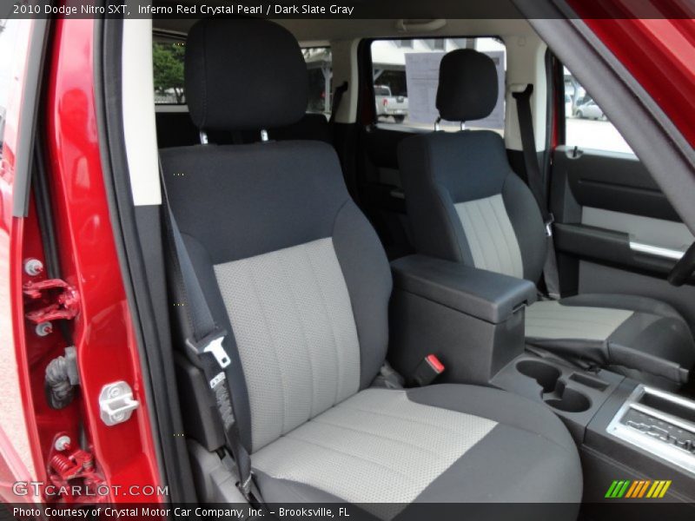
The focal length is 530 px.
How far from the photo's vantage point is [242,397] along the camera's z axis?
4.28ft

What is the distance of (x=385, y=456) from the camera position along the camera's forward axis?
1267 millimetres

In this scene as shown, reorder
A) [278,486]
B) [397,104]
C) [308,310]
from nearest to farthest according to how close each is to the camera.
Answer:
[278,486] → [308,310] → [397,104]

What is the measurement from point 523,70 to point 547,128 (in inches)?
12.6

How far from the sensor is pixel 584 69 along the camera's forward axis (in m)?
0.64

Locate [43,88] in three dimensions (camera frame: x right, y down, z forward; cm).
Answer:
(-57, -32, 99)

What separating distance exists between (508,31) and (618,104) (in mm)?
2252

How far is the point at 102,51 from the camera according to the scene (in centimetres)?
96

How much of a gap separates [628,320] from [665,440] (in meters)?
0.87

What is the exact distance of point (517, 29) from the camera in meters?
2.57

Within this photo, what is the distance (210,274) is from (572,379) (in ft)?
3.71

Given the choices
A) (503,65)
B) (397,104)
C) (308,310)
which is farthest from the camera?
(397,104)

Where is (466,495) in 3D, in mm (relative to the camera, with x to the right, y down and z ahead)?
(251, 498, 1125)

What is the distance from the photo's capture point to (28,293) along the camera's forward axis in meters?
1.04

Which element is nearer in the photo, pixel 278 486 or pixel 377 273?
pixel 278 486

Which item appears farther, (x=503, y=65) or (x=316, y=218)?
(x=503, y=65)

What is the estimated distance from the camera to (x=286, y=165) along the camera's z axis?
4.99 ft

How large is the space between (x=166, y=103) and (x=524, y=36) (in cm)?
193

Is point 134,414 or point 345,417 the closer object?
point 134,414

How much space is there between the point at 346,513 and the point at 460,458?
0.31m

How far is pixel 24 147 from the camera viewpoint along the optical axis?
98cm

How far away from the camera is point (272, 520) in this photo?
3.77ft

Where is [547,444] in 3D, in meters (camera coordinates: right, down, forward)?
(0.49, 0.45, 1.29)
